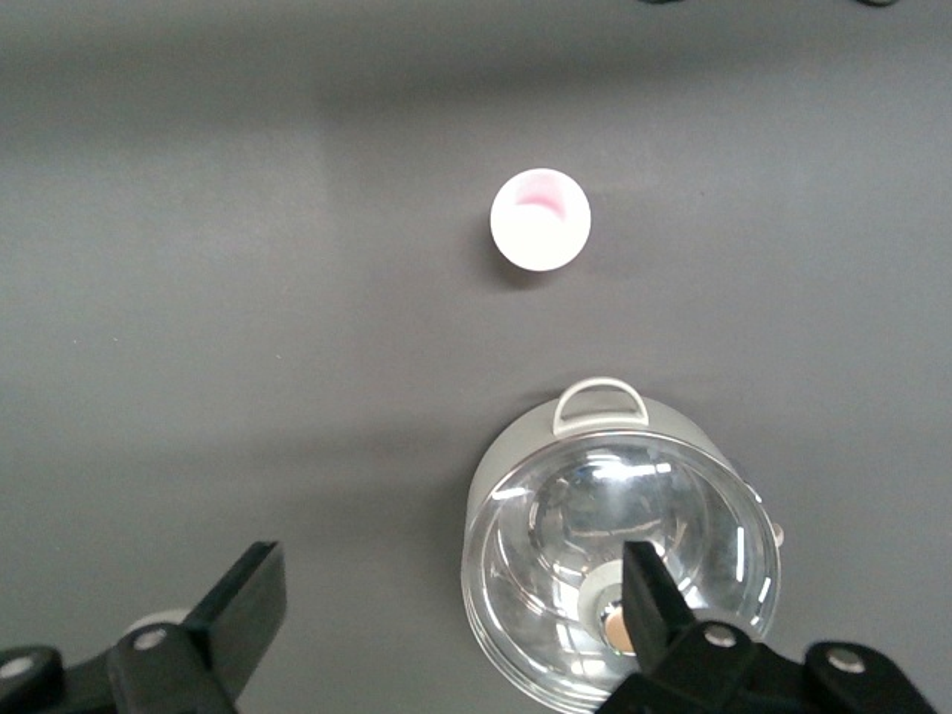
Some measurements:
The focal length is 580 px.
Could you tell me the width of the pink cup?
79 millimetres.
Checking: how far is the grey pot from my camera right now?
552 millimetres.
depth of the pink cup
524 millimetres.
